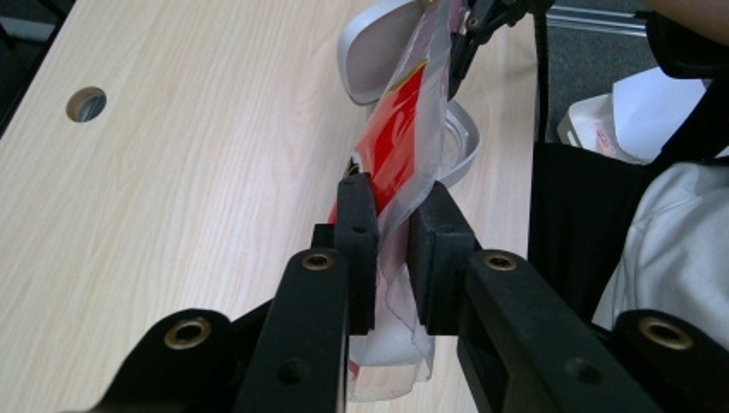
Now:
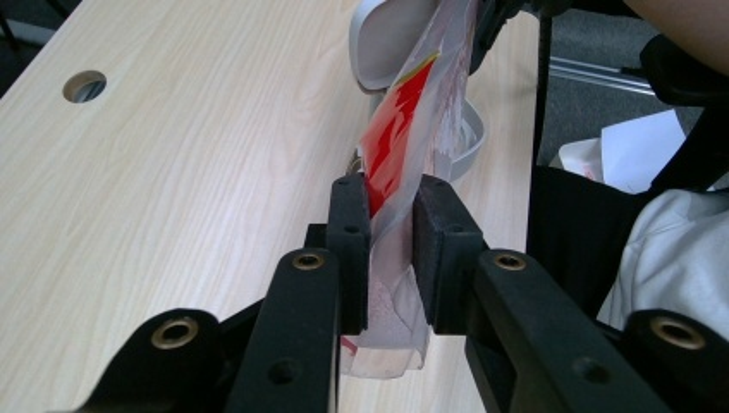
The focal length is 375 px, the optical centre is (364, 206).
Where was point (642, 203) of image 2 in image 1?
[649, 179]
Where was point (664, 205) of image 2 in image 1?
[671, 181]
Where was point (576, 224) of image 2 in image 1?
[581, 204]
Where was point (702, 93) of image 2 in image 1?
[708, 66]
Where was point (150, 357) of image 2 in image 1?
on the gripper
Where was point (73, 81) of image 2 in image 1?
[74, 99]
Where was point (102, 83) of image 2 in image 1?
[102, 98]
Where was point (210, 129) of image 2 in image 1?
[212, 140]
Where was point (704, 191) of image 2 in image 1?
[712, 162]
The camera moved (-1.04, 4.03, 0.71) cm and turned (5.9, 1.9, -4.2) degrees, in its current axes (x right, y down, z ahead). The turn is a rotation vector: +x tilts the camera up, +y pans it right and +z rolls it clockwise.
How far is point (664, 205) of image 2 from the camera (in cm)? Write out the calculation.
In image 1: (671, 181)
Lens distortion: small
With the camera's turn undone = (671, 181) rotated by (-5.9, -1.9, 4.2) degrees = (651, 241)
Shift in y = 241 - 205 = 36 px
Pixels from centre = 241 - 206 = 35 px
Depth = (focal length * move down - pixels from centre * move ahead) / shift = (375 * 4.03 - 35 * 0.71) / 36 = (1511.25 - 24.85) / 36 = 1486.4 / 36 = 41.3 cm
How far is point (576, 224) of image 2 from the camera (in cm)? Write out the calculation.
In image 1: (581, 204)
Lens distortion: small
With the camera's turn undone = (581, 204) rotated by (-5.9, -1.9, 4.2) degrees = (564, 258)
Shift in y = 258 - 224 = 34 px
Pixels from centre = 258 - 206 = 52 px
Depth = (focal length * move down - pixels from centre * move ahead) / shift = (375 * 4.03 - 52 * 0.71) / 34 = (1511.25 - 36.92) / 34 = 1474.33 / 34 = 43.4 cm
